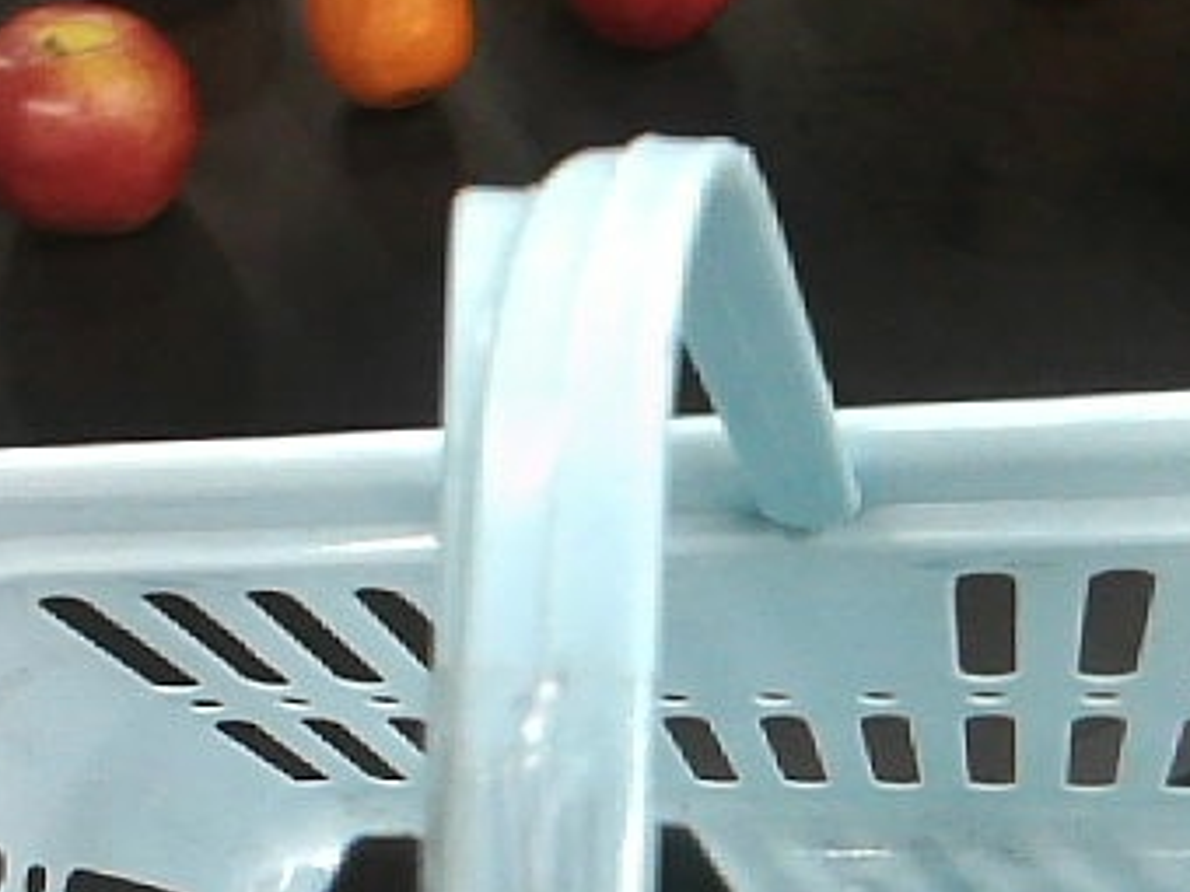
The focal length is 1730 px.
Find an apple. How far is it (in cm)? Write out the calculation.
Pixel: (82, 117)
Opposite edges: (78, 5), (78, 232)
Span in pixels = 232 - 5 = 227 px
Actual span: about 9.1 cm
Depth = focal length * actual span / span in pixels = 1730 * 9.1 / 227 = 69.4 cm
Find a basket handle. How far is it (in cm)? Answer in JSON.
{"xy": [642, 246], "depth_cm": 12.0}
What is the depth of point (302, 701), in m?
0.313
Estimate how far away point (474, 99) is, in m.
0.803
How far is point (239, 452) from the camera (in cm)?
23.7
